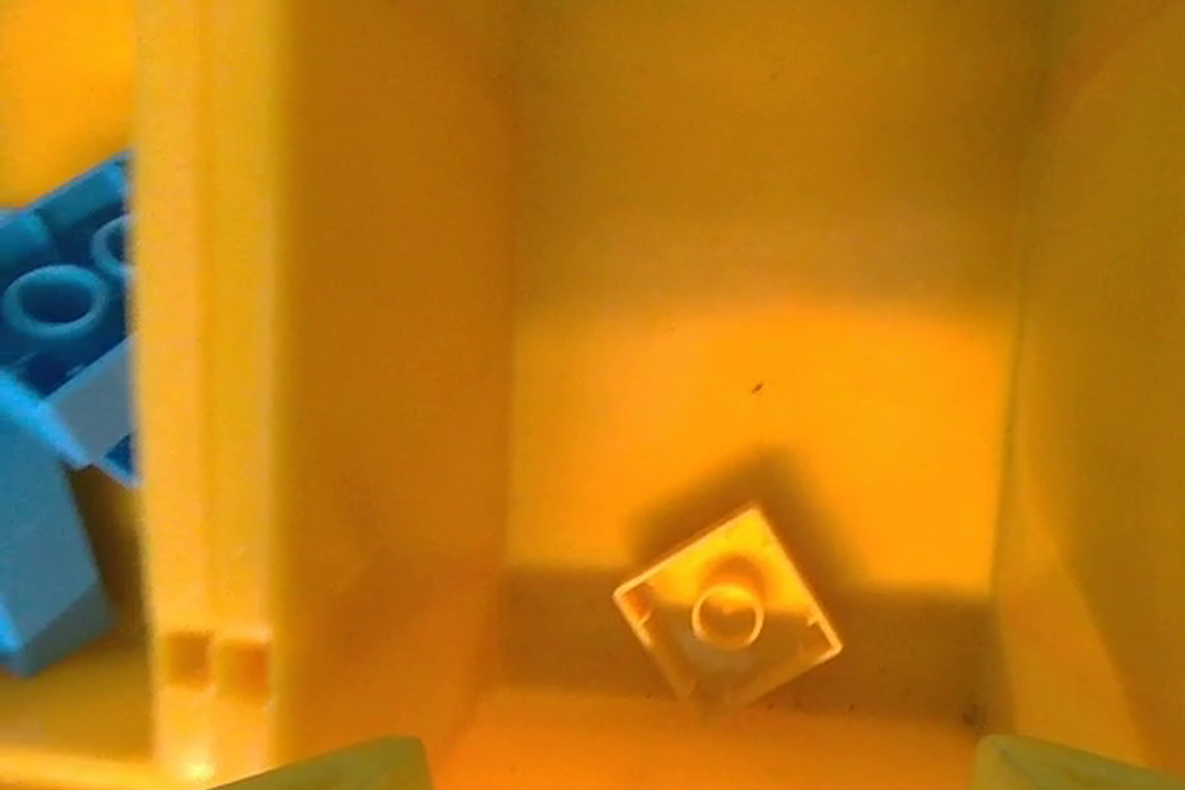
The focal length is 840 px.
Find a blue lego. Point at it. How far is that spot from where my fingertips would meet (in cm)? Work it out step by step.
Where the fingertips would meet: at (698, 778), depth ~ 9.3 cm
Blue lego: at (65, 246), depth ~ 13.8 cm
Forward = object depth - fingertip depth = 13.8 - 9.3 = 4.5 cm
Right of the fingertips ~ -10.5 cm
Down from the fingertips ~ -7.1 cm
Total distance = sqrt(forward**2 + right**2 + down**2) = sqrt(4.5**2 + (-10.5)**2 + (-7.1)**2) = 13.5 cm
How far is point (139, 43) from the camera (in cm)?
9.4
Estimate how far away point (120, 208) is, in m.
0.14
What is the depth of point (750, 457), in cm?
16.6
